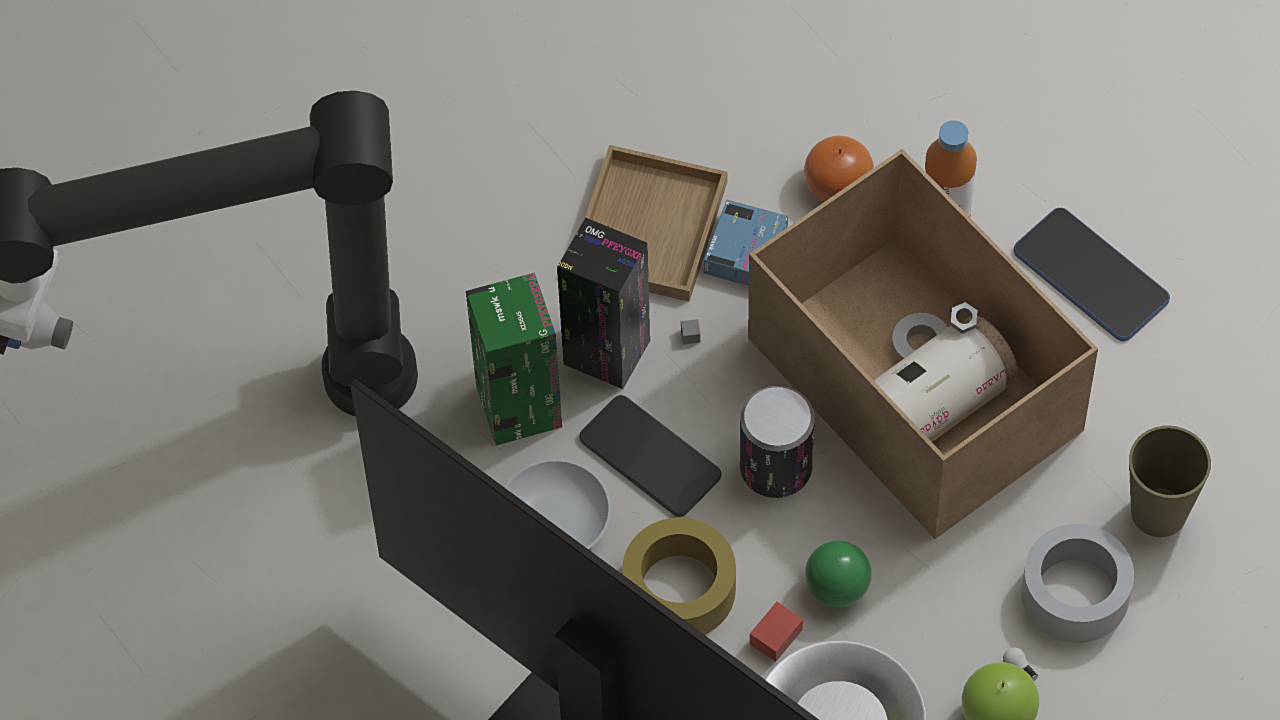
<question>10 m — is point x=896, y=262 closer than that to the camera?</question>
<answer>Yes</answer>
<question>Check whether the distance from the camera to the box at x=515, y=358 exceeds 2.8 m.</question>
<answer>Yes</answer>
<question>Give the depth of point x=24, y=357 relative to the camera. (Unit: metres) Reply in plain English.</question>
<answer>The camera sees point x=24, y=357 at a depth of 4.07 m.</answer>
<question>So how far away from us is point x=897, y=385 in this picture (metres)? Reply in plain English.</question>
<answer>The distance from the camera to point x=897, y=385 comes out to 3.93 m.</answer>
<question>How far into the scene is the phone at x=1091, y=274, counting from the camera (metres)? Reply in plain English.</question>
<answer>In this image, the depth of the phone at x=1091, y=274 is roughly 4.09 m.</answer>
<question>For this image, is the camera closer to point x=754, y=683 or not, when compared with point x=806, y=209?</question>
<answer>Yes</answer>
